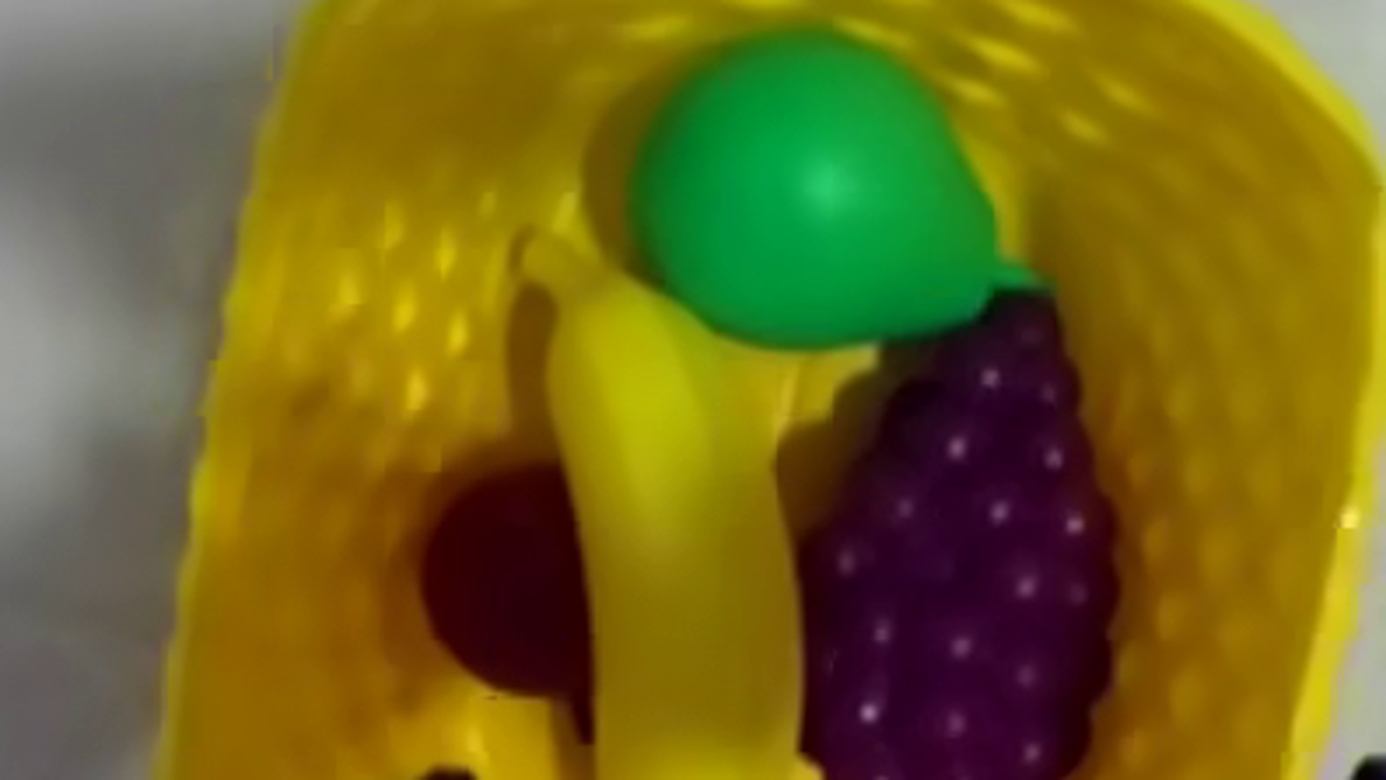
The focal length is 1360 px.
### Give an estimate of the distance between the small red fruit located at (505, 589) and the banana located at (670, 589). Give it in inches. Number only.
1.9

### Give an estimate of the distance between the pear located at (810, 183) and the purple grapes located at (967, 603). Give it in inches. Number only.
3.5

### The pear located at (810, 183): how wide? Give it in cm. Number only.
6.9

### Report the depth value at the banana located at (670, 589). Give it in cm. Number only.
24.6

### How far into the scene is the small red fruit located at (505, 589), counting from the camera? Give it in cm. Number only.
27.3

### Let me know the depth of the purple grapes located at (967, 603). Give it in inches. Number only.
10.7

